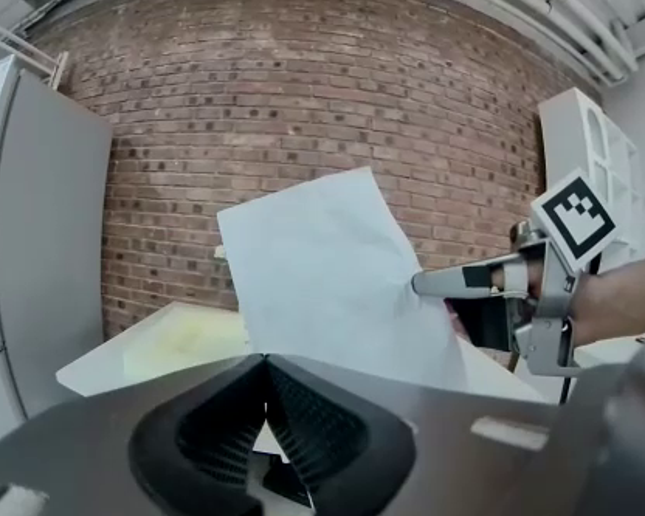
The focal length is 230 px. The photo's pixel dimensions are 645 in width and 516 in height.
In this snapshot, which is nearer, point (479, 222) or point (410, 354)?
point (410, 354)

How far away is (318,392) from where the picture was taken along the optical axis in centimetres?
7.6

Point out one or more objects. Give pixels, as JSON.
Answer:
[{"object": "paper", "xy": [320, 271]}]

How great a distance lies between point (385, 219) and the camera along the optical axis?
0.878 ft

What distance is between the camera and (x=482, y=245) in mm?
1063

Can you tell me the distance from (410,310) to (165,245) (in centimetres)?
96.9

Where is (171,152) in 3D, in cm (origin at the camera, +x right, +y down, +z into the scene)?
(-62.6, -45.4, 79.8)

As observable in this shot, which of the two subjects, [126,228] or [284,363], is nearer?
[284,363]

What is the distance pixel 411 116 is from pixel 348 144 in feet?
1.103

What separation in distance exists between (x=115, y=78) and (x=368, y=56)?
1258 millimetres

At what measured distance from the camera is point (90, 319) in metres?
0.694

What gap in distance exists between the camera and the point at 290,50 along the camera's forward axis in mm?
819

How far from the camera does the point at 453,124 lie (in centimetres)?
97.3

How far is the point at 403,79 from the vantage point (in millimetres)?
913

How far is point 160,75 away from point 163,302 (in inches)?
42.76

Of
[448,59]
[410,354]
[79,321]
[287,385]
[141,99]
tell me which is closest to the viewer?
[287,385]

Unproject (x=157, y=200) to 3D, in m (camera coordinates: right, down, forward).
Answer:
(-0.693, -0.245, 0.814)

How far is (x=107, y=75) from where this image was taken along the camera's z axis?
0.674 metres
